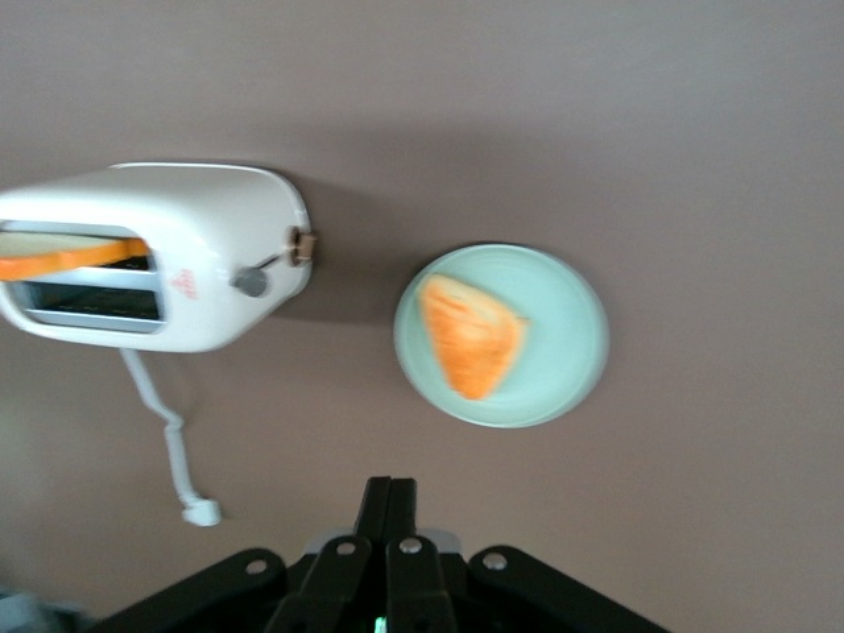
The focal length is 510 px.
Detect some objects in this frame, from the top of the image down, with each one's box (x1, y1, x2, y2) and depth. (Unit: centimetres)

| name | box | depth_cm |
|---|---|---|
| white toaster | [0, 164, 313, 352] | 37.9 |
| bread slice | [0, 231, 149, 282] | 33.1 |
| light blue plate | [394, 244, 609, 427] | 50.9 |
| bread slice | [419, 274, 528, 400] | 47.7 |

